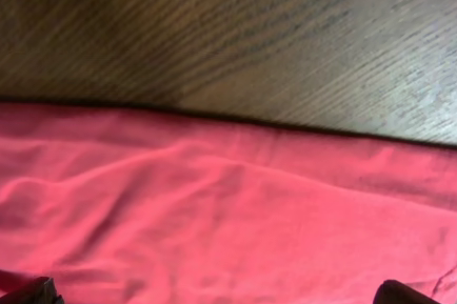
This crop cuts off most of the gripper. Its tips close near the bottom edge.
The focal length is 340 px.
the shirt cloth at (197, 225) separation from fingertips ... 10 centimeters
